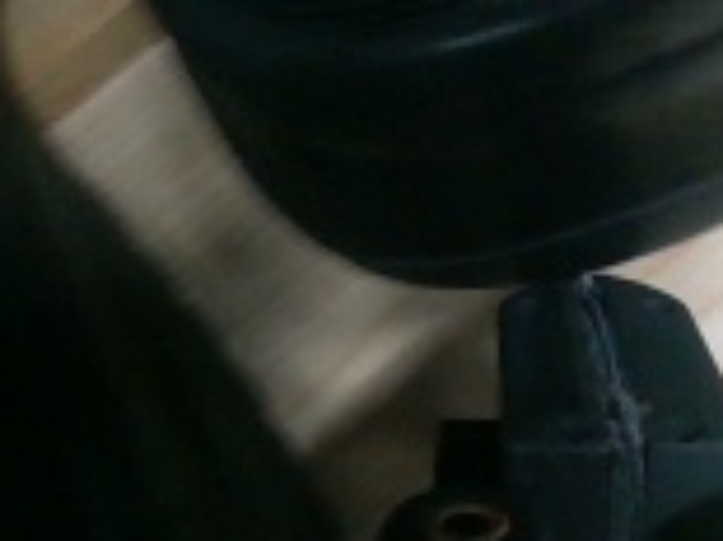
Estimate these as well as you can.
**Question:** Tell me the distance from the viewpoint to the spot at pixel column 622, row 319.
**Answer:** Roughly 9.3 centimetres from the viewpoint.

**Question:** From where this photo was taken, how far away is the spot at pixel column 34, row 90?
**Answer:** Roughly 15.2 centimetres from the viewpoint.

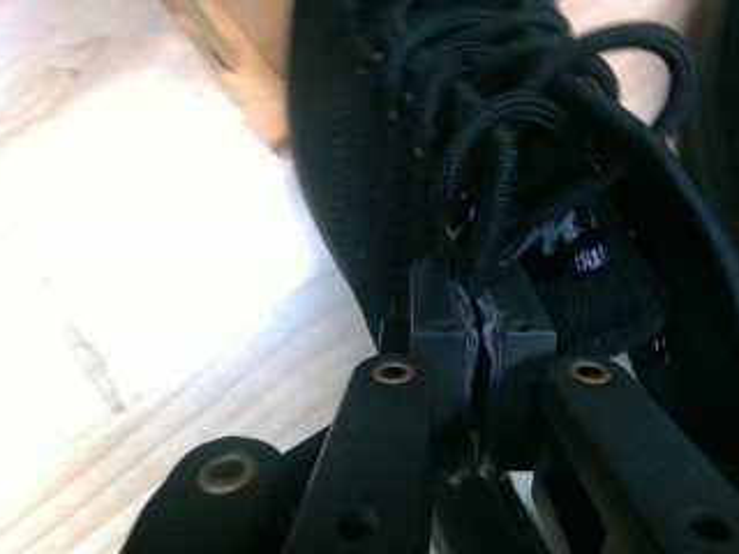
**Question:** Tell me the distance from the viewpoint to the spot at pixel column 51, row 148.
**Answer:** Roughly 23.3 centimetres from the viewpoint.

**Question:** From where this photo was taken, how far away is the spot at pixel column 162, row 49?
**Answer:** Roughly 23.2 centimetres from the viewpoint.

